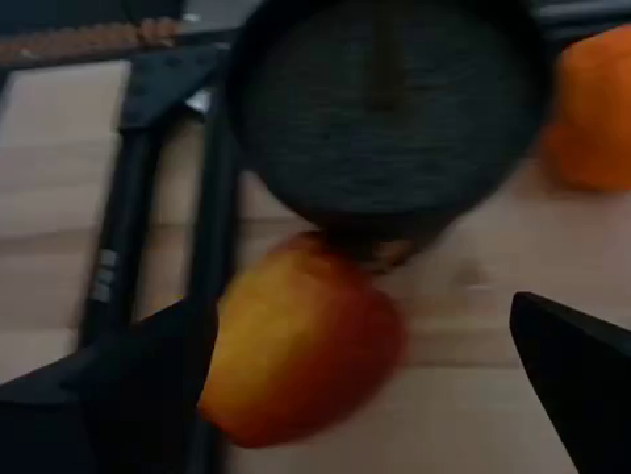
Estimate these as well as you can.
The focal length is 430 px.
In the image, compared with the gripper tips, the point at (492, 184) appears higher.
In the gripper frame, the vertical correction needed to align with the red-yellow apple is 1.3 inches down.
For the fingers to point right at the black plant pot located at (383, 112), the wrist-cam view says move up.
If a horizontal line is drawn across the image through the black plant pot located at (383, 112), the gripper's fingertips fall below it.
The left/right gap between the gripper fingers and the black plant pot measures 0.3 inches to the right.
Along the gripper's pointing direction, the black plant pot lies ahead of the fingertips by 2.8 inches.
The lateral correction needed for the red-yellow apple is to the left.
